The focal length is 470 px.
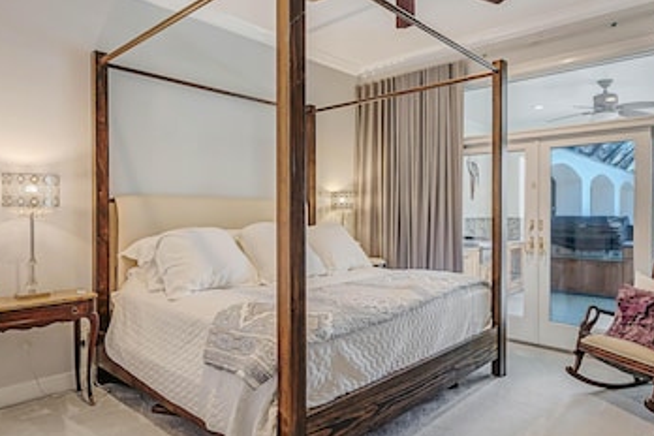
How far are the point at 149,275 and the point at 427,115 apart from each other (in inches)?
112

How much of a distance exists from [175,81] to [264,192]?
1174 millimetres

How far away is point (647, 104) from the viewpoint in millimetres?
3294

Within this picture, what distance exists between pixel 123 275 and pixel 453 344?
90.3 inches

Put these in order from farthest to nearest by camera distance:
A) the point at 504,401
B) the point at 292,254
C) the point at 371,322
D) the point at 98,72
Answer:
1. the point at 98,72
2. the point at 504,401
3. the point at 371,322
4. the point at 292,254

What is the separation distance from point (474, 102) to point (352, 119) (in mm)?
1348

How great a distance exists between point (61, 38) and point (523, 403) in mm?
3795

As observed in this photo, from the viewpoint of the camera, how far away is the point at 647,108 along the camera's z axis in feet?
11.0

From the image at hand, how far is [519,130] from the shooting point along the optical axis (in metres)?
4.15

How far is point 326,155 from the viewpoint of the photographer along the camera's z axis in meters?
4.97

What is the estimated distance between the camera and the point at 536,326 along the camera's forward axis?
4059 mm

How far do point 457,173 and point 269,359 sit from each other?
2969 millimetres

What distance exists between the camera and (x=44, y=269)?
339cm

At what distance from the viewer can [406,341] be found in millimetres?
2530

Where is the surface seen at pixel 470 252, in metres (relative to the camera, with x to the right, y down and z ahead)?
(1.49, 0.35, 4.60)

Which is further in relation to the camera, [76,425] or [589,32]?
[589,32]

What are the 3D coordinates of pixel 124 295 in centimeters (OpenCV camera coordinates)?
(-122, 49, 325)

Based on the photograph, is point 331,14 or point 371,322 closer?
point 371,322

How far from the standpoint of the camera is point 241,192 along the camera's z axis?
431cm

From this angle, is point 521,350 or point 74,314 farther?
point 521,350

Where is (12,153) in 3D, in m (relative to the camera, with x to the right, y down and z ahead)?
(-1.86, -0.40, 3.27)

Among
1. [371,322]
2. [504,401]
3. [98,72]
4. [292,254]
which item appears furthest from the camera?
[98,72]

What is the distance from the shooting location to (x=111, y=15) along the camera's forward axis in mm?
3630
